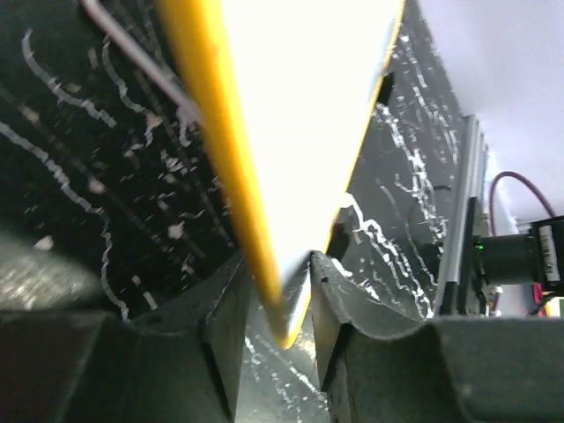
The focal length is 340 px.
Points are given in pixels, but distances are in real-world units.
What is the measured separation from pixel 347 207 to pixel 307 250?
10.8 cm

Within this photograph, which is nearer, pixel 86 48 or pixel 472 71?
pixel 86 48

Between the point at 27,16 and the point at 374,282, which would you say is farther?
the point at 374,282

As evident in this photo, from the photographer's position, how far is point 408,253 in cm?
31.9

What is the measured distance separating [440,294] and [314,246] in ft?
0.87

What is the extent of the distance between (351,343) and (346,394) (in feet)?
0.05

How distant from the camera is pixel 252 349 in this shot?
16.8cm

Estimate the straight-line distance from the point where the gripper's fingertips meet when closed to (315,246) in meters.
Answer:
0.02

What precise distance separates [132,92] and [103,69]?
0.01 meters

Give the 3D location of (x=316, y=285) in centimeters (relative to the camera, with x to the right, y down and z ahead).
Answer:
(1.3, 2.8, 13.5)

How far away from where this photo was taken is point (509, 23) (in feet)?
1.64

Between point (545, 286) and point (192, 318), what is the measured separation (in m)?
0.45

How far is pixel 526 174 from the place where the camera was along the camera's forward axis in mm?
681

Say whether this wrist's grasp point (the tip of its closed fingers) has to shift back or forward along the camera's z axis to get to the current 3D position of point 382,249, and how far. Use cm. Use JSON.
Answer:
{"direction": "forward", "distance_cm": 13.4}

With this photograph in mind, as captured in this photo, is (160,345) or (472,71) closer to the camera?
(160,345)

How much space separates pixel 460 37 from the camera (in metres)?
0.53

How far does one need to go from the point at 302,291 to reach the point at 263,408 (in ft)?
0.21

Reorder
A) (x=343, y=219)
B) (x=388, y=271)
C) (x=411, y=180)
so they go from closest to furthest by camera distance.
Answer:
(x=343, y=219) → (x=388, y=271) → (x=411, y=180)

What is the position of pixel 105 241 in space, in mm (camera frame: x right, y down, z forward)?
(-66, 10, 127)

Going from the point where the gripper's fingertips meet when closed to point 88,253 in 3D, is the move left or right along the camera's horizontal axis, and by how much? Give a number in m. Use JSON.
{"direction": "left", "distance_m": 0.068}

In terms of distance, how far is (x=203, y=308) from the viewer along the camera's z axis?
0.288 feet

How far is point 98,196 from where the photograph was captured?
128mm

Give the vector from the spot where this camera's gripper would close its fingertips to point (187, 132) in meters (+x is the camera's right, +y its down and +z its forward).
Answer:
(-0.043, -0.058, 0.012)

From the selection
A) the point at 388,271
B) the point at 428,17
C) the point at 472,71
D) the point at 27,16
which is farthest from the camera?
the point at 472,71

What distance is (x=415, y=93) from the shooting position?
1.340ft

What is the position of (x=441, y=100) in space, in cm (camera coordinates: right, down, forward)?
(22.3, -16.1, 48.2)

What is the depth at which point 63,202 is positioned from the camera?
4.68 inches
